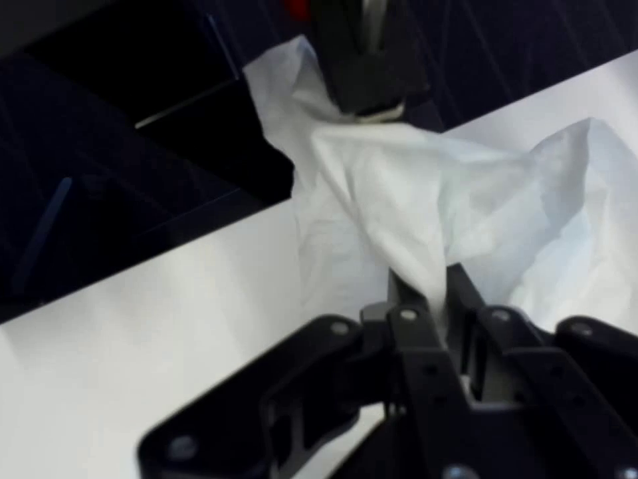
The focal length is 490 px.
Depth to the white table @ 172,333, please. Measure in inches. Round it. roughly 9 in
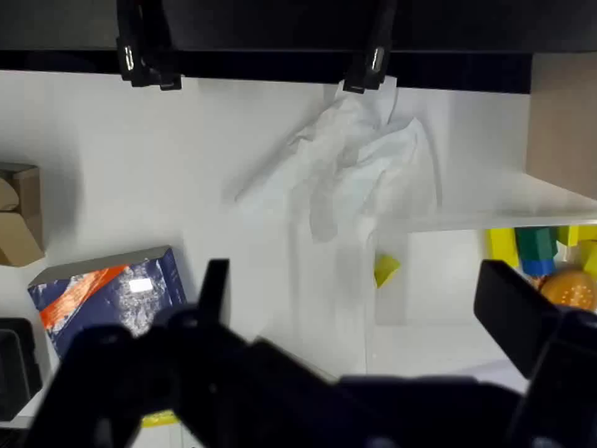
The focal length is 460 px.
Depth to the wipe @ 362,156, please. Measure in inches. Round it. roughly 23 in
